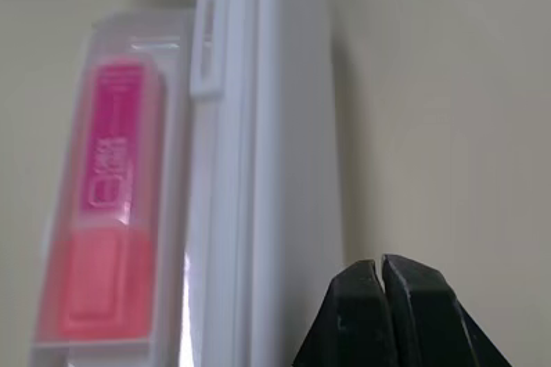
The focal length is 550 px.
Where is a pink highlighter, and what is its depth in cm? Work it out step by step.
Location: (103, 249)
Opposite edges: (61, 196), (157, 204)
Span in pixels = √((157 - 61)² + (204 - 196)²) = 96 px
Physical span ≈ 3.2 cm
Depth = focal length · physical span / span in pixels = 550 · 3.2 / 96 = 18.3 cm
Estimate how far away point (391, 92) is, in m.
0.215
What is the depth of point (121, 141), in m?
0.193
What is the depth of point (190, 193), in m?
0.198
